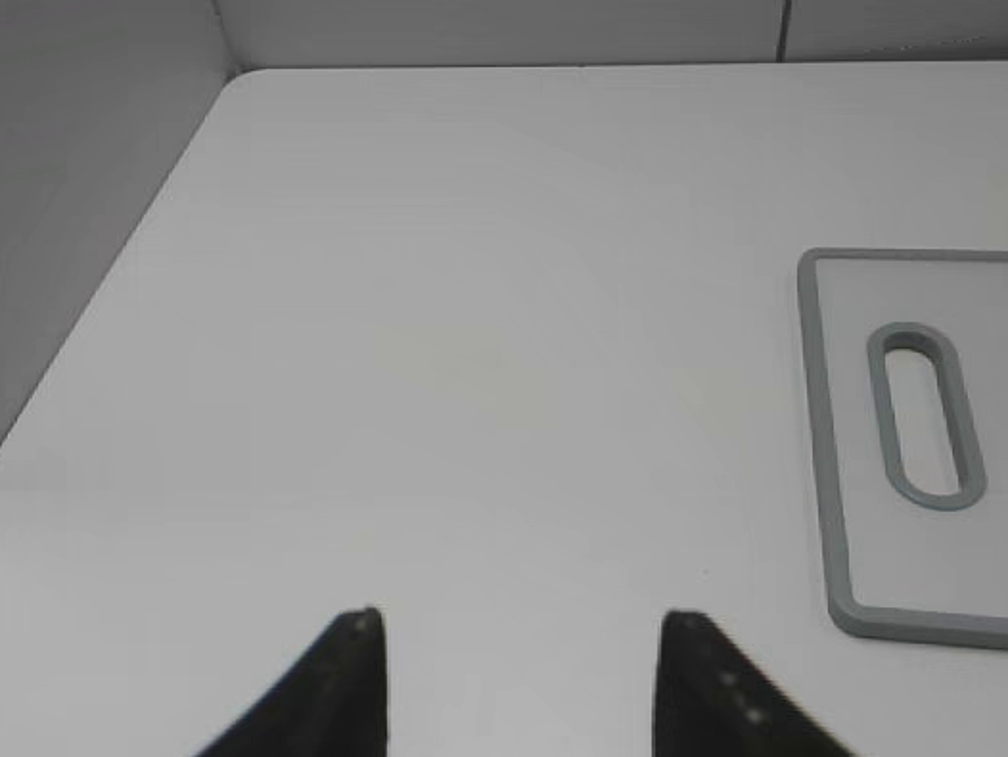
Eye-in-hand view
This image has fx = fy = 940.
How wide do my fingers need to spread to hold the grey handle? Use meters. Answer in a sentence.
To grasp the grey handle, the gripper must open about 0.041 meters.
